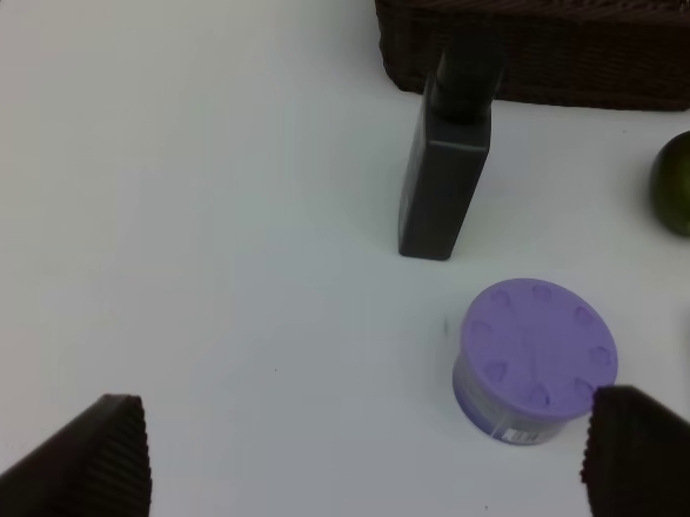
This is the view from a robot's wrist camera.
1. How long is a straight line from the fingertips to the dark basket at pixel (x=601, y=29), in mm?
400 millimeters.
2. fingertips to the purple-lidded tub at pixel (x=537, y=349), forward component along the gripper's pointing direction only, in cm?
19.7 centimeters.
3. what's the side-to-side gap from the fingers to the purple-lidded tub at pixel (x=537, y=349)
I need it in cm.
Right 9.1 centimeters.
